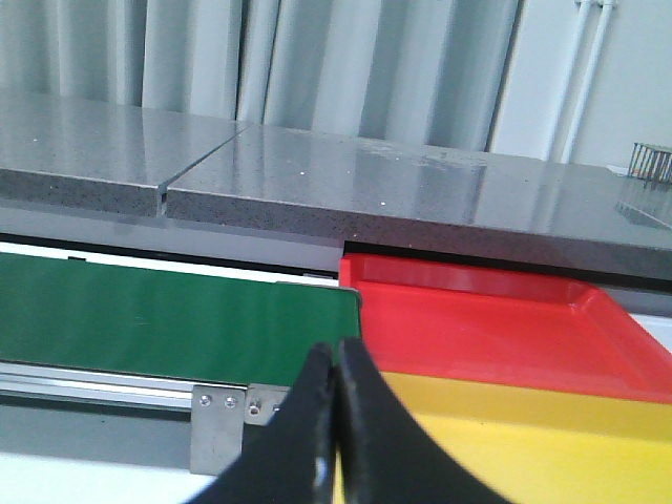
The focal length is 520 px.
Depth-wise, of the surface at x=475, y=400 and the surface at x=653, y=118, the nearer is the surface at x=475, y=400.
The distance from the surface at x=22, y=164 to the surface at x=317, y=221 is 36.2 centimeters.
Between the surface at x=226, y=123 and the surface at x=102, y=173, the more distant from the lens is the surface at x=226, y=123.
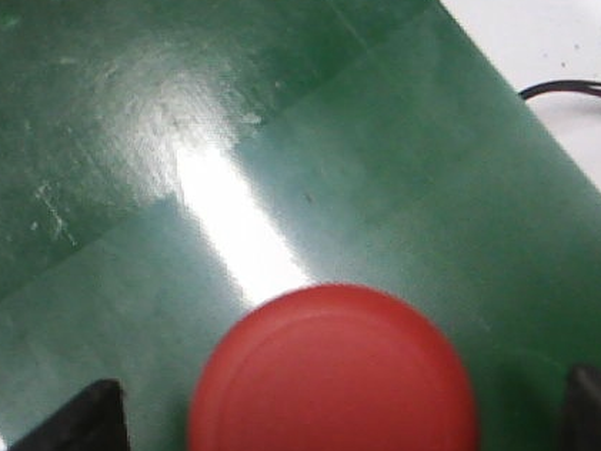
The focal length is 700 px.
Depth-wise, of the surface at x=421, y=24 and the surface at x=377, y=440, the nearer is the surface at x=377, y=440.
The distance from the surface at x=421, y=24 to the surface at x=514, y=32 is 9.0 centimeters.
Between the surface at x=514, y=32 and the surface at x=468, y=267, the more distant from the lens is the surface at x=514, y=32.
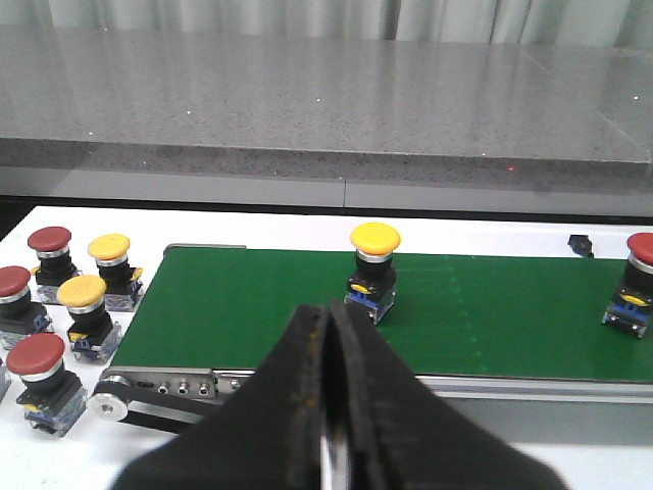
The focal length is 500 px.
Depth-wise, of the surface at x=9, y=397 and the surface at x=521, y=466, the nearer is the surface at x=521, y=466.
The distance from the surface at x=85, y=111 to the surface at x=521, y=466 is 76.7 centimeters.
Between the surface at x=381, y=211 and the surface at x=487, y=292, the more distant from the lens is the surface at x=381, y=211.
